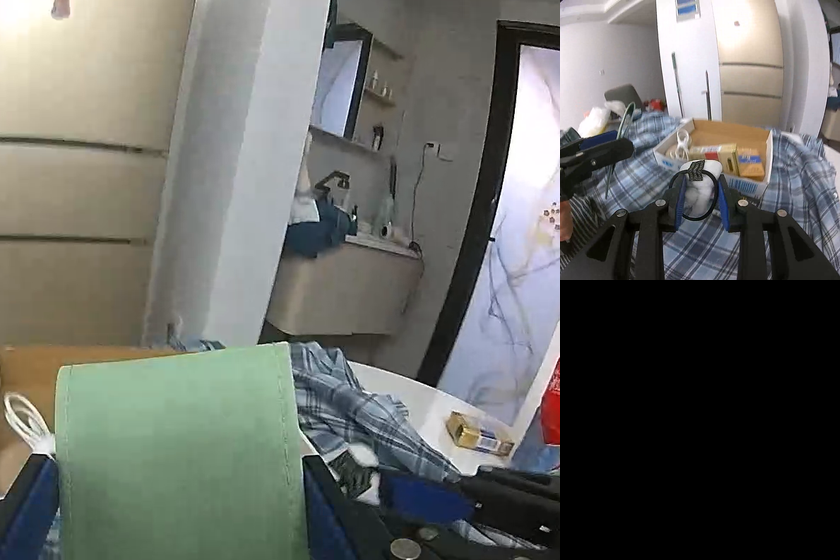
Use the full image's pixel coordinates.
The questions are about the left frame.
Measure the straight-line distance from the surface at x=230, y=537 to the green cloth seen at x=182, y=507.
Answer:
~1.6 centimeters.
how far the surface at x=312, y=230 from the surface at x=13, y=286
Answer:
~99.1 centimeters.
Pick the nearer of the surface at x=300, y=57 and the green cloth seen at x=182, y=507.
Answer:
The green cloth seen at x=182, y=507.
When you look at this photo, can you tell me which of the two, the surface at x=230, y=537 or the surface at x=364, y=487, is positioned farther away from the camera that took it?
Answer:
The surface at x=364, y=487.
Give the 3D distance separating the surface at x=122, y=300 and the surface at x=364, y=487.
Answer:
~109.3 centimeters.
